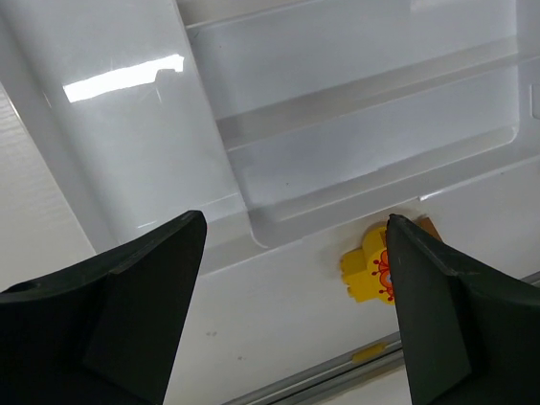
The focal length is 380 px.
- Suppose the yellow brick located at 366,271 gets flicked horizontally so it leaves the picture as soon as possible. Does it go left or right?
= right
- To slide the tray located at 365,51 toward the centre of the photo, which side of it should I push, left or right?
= right
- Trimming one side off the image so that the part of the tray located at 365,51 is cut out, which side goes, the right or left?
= right
